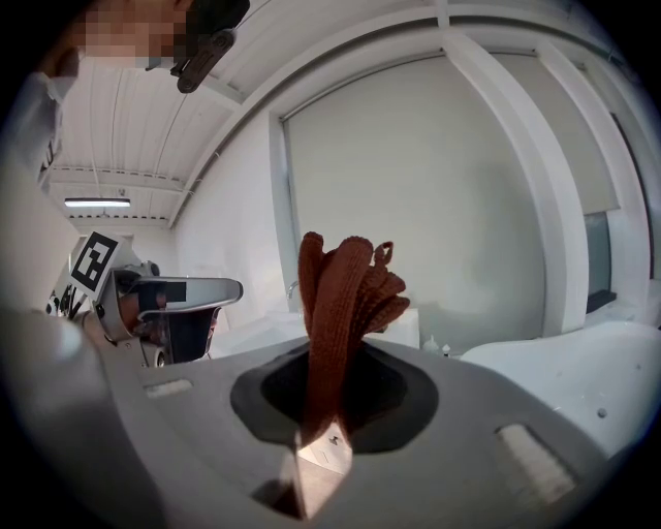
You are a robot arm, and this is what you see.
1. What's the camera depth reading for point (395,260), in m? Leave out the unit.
0.84
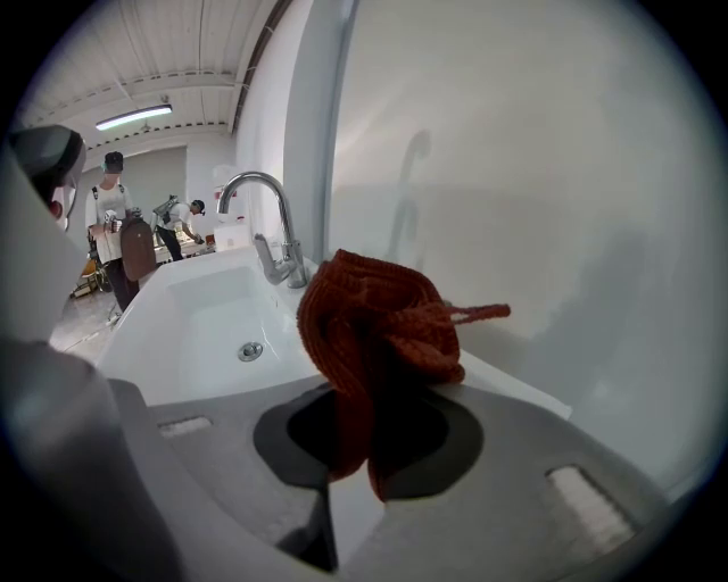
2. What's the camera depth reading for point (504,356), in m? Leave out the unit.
0.27
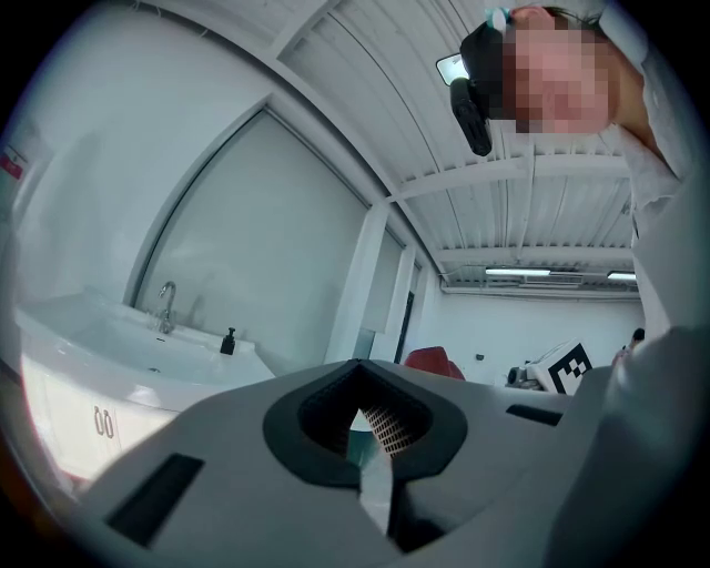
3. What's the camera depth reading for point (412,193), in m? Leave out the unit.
1.97
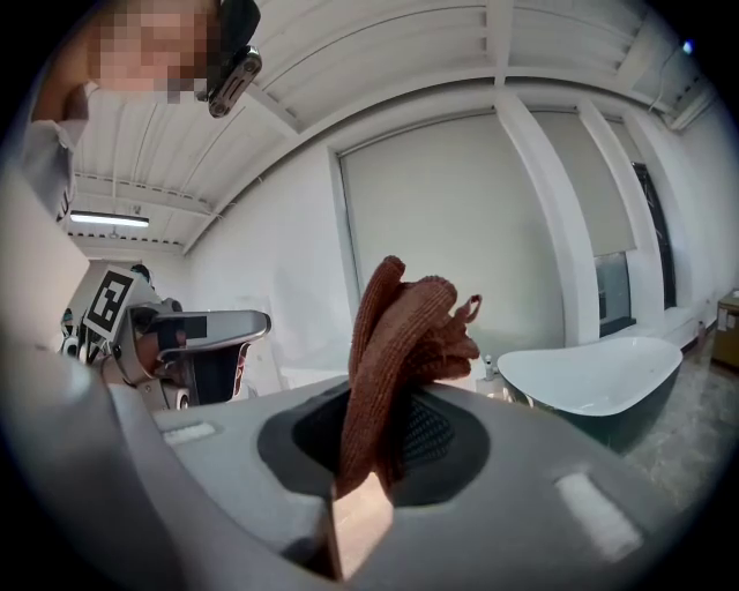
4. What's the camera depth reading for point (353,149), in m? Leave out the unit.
1.50
